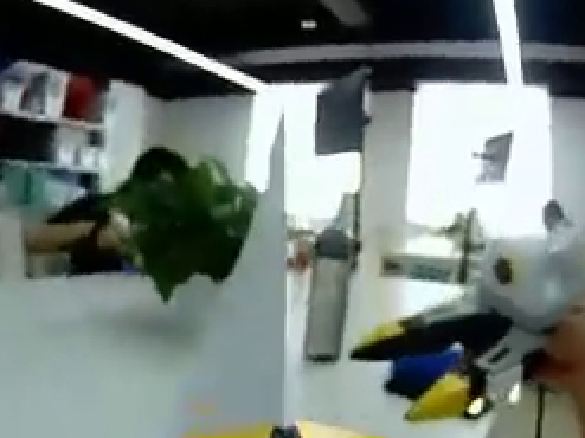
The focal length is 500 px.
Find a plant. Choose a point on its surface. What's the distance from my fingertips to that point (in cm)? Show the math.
Where the fingertips would meet: pixel (269, 407), depth ≈ 12.4 cm
Plant: pixel (190, 216), depth ≈ 88.9 cm
Forward = object depth − fingertip depth = 88.9 − 12.4 = 76.5 cm
Right of the fingertips ≈ -15.6 cm
Down from the fingertips ≈ -4.7 cm
Total distance = √(forward² + right² + down²) = √(76.5² + (-15.6)² + (-4.7)²) = 78.2 cm
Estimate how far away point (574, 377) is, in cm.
37.9
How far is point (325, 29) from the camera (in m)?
5.252
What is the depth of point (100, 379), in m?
0.672
